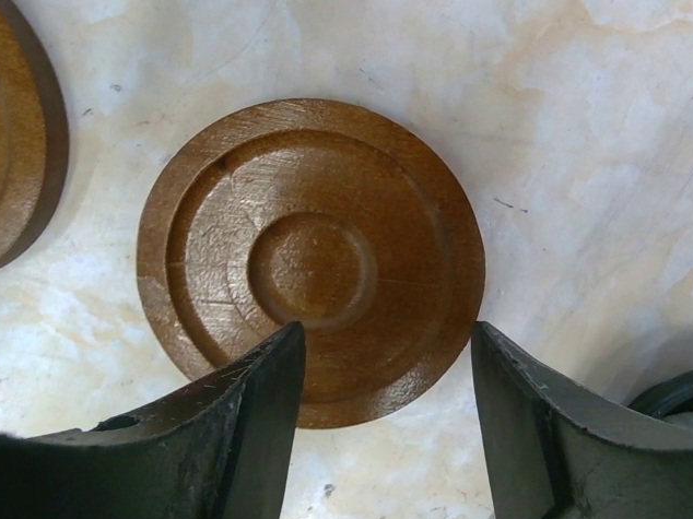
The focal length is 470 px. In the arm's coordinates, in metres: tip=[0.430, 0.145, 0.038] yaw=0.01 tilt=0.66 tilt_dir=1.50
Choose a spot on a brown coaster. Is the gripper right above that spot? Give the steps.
Brown coaster: pixel (308, 226)
Going straight down, the gripper lands at: (386, 320)
Gap right in the image ≈ -0.025 m
Gap up in the image ≈ 0.032 m
Image right, in the arm's axes = (cos(yaw), sin(yaw)) = (cos(0.01), sin(0.01)) = (1.000, 0.010)
Image up, in the arm's axes = (-sin(yaw), cos(yaw)) = (-0.010, 1.000)
Move = gap right × image right + gap up × image up = -0.025 × (1.000, 0.010) + 0.032 × (-0.010, 1.000) = (-0.025, 0.032) m
Goal = tip + move = (0.430, 0.145) + (-0.025, 0.032) = (0.405, 0.177) m
Distance to move = √((-0.025)² + 0.032²) = 0.041 m
Lined up (within 0.02 m)? 0.041 ≥ 0.02, so no
